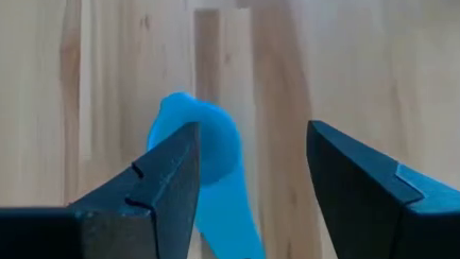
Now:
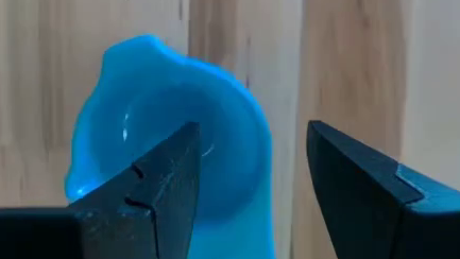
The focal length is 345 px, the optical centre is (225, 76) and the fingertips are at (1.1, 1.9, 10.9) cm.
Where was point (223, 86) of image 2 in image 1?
[217, 115]
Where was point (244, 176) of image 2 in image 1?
[231, 164]
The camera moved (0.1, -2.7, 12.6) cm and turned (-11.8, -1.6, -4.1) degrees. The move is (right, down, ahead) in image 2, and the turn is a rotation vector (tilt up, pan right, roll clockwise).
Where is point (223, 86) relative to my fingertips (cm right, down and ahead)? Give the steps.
In image 1: (217, 115)
Lens distortion: small
Without the rotation = (217, 115) rotated by (11.8, 1.6, 4.1) degrees = (226, 43)
Parallax in y = 43 - 86 = -43 px
Pixels from centre = 43 - 76 = -33 px
Depth = (focal length * move down - pixels from centre * move ahead) / parallax = (345 * (-2.7) - (-33) * 12.6) / (-43) = (-931.5 - (-415.8)) / (-43) = -515.7 / (-43) = 12.0 cm
Right of the camera = (x - centre x) * depth / focal length = (223 - 225) * 12.0 / 345 = -0.1 cm
Down from the camera = (y - centre y) * depth / focal length = (86 - 76) * 12.0 / 345 = 0.3 cm
From the fingertips = (right, down, depth) - fingertips = (-0.1, 0.3, 12.0) - (1.1, 1.9, 10.9) = (-1.2, -1.6, 1.1) cm
Between the fingers? no
